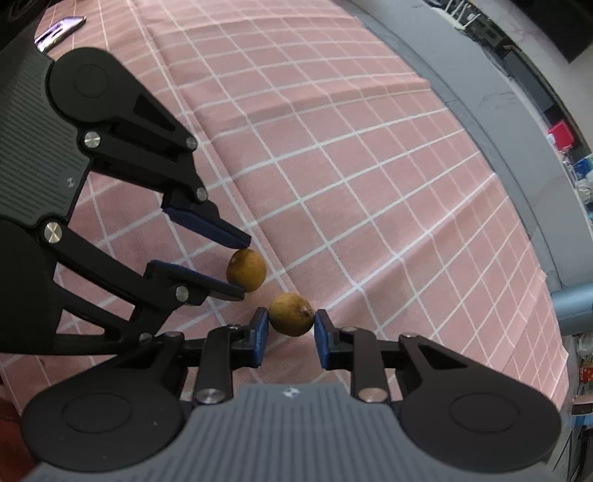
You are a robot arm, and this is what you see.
Operator: Depth ordering question: point [466, 127] in front of point [286, 138] relative to the camera? Reply YES or NO.
Robot: NO
Operator: Depth ordering question: point [89, 277] in front of point [461, 301] relative to the camera? Reply YES or NO.
Robot: YES
Operator: Depth ordering question: point [320, 46] in front of point [292, 101] relative to the camera? Reply YES or NO.
Robot: NO
Operator: Range to point [398, 249]?
Robot: 21.9 cm
Operator: If you measured straight from point [320, 46] to point [292, 101] with a ruler, what would you get?
Robot: 13.5 cm
